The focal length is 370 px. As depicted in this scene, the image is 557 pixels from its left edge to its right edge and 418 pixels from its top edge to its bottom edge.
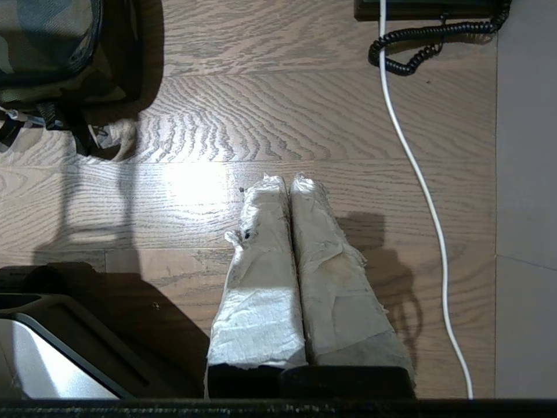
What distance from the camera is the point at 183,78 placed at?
22.15 inches

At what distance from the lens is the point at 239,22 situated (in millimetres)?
563

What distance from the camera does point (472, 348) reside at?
24.05 inches

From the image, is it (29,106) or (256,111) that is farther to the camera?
(256,111)

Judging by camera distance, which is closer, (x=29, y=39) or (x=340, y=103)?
(x=29, y=39)

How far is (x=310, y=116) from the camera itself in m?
0.572

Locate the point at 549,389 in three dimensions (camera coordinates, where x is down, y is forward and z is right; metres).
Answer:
(0.229, 0.493, 0.342)

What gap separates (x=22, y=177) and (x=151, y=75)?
0.839 ft

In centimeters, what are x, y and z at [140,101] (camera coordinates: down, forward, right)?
(-16.4, 56.1, -21.1)

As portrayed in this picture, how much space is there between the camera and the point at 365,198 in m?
0.580

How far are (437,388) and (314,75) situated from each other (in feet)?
1.727

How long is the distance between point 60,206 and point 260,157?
0.321 metres

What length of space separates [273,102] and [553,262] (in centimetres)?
42.2

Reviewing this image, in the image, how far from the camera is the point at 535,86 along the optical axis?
49.9cm

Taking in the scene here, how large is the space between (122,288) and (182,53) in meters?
0.373

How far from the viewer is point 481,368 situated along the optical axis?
613 mm

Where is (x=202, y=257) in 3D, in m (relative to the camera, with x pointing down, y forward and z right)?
(0.075, 0.573, -0.118)

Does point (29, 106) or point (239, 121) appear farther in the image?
point (239, 121)

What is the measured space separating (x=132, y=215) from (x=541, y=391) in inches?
24.15

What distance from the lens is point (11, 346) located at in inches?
13.32

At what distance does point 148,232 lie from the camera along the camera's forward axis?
1.865 feet
